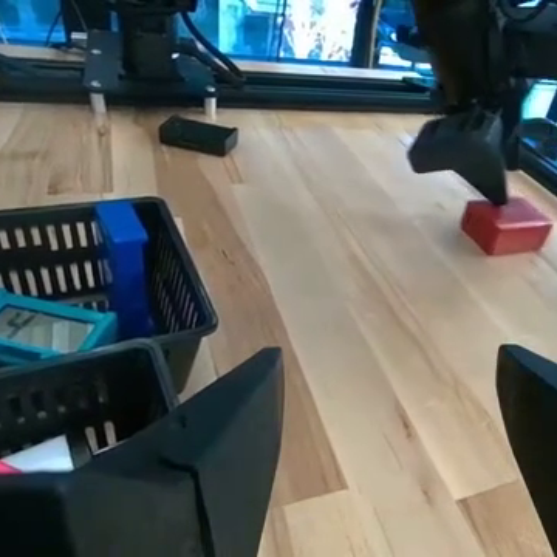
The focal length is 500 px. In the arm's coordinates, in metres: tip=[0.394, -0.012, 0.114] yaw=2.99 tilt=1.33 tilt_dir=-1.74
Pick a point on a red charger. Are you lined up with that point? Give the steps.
Red charger: pixel (506, 229)
Going straight down, the gripper lands: below the picture
Offset right in the picture ≈ 0.115 m
Offset up in the picture ≈ 0.255 m
Picture right, in the arm's axes = (cos(yaw), sin(yaw)) = (cos(2.99), sin(2.99)) = (-0.989, 0.151)
Picture up, in the arm's axes = (-sin(yaw), cos(yaw)) = (-0.151, -0.989)
Move = offset right * picture right + offset up * picture up = 0.115 * (-0.989, 0.151) + 0.255 * (-0.151, -0.989) = (-0.152, -0.235) m
Target = tip + move = (0.394, -0.012) + (-0.152, -0.235) = (0.242, -0.247) m
Distance to move = sqrt((-0.152)^2 + (-0.235)^2) = 0.280 m
Lined up (within 0.02 m)? 0.280 >= 0.02, so no
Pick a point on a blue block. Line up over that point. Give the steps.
Blue block: pixel (124, 234)
Going straight down, the gripper lands: below the picture
Offset right in the picture ≈ -0.110 m
Offset up in the picture ≈ 0.117 m
Picture right, in the arm's axes = (cos(yaw), sin(yaw)) = (cos(2.99), sin(2.99)) = (-0.989, 0.151)
Picture up, in the arm's axes = (-sin(yaw), cos(yaw)) = (-0.151, -0.989)
Move = offset right * picture right + offset up * picture up = -0.110 * (-0.989, 0.151) + 0.117 * (-0.151, -0.989) = (0.091, -0.132) m
Target = tip + move = (0.394, -0.012) + (0.091, -0.132) = (0.485, -0.144) m
Distance to move = sqrt(0.091^2 + (-0.132)^2) = 0.160 m
Lined up to begin with (within 0.02 m)? 0.160 >= 0.02, so no
